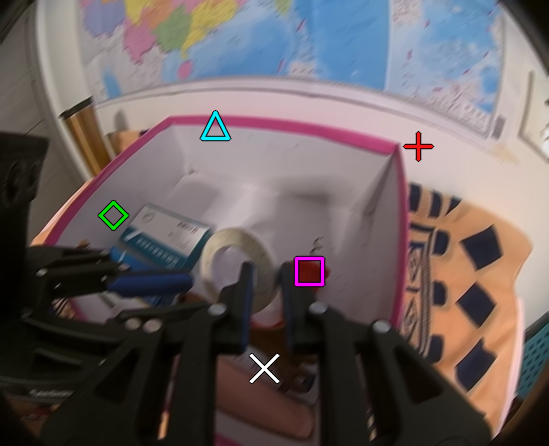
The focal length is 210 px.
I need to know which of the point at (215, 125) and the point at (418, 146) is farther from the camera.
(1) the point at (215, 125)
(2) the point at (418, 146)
1
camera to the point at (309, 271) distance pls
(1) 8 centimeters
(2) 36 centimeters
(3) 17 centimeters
3
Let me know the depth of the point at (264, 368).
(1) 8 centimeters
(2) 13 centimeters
2
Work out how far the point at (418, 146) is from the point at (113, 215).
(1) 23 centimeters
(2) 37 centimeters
2
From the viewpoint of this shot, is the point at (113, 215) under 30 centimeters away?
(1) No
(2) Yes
2
